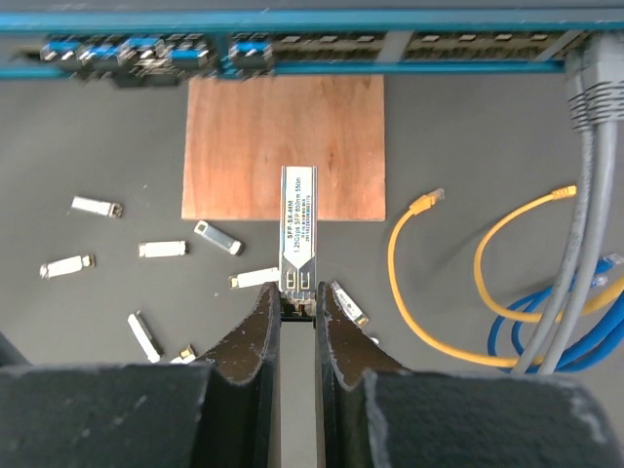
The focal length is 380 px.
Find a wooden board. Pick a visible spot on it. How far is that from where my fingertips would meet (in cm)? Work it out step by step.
Where the fingertips would meet: pixel (302, 289), depth ≈ 14.9 cm
Wooden board: pixel (252, 127), depth ≈ 42.6 cm
Ahead = object depth − fingertip depth = 42.6 − 14.9 = 27.7 cm
Right of the fingertips ≈ -6.3 cm
Down from the fingertips ≈ -14.3 cm
Distance = √(ahead² + right² + down²) = √(27.7² + (-6.3)² + (-14.3)²) = 31.8 cm
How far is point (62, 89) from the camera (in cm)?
44.8
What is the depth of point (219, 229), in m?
0.424
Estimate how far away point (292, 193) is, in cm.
13.8
